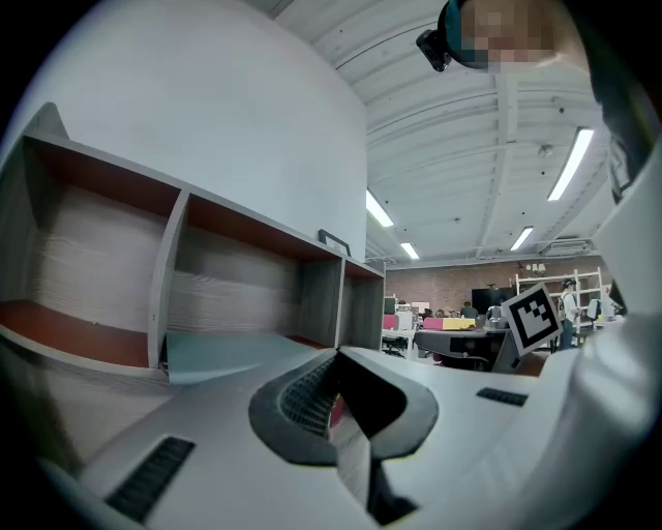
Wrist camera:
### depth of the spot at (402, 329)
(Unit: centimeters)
approximately 224.7 cm

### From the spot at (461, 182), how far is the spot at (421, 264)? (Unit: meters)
approximately 3.071 m

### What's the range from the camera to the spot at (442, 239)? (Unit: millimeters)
approximately 3392 mm

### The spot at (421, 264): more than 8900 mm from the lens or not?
no

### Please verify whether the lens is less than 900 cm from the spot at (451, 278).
yes

